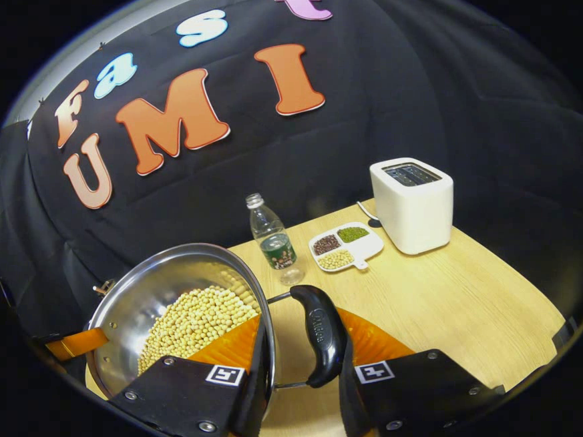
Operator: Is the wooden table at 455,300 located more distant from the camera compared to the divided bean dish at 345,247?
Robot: Nope
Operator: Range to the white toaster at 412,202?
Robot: About 31.5 centimetres.
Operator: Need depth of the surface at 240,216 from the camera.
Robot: Roughly 70.0 centimetres from the viewpoint.
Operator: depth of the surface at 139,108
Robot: Around 45.5 centimetres.
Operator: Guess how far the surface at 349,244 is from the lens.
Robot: I'd say 45.6 centimetres.
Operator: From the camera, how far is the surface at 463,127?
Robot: It's about 47.3 centimetres away.
